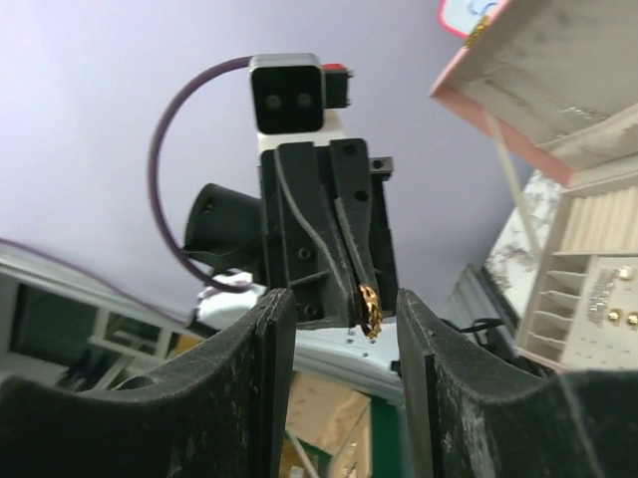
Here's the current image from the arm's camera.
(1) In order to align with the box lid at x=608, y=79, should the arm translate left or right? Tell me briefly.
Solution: Horizontally, the box lid at x=608, y=79 is offset from the gripper to the right.
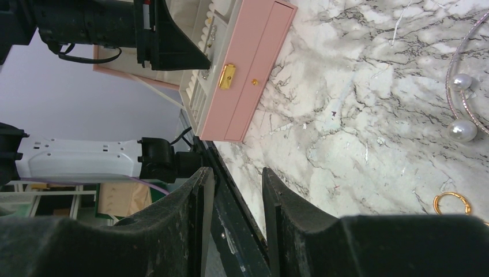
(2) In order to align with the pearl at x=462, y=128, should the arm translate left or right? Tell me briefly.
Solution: Horizontally, the pearl at x=462, y=128 is offset from the gripper to the right.
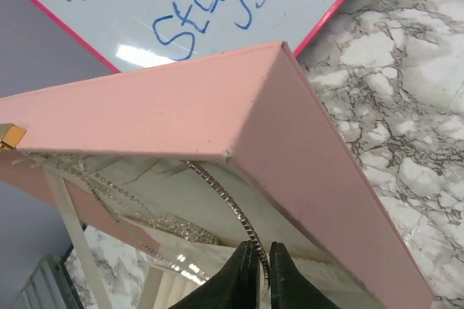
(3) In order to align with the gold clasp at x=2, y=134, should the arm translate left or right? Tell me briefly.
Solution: Horizontally, the gold clasp at x=2, y=134 is offset from the gripper to the left.
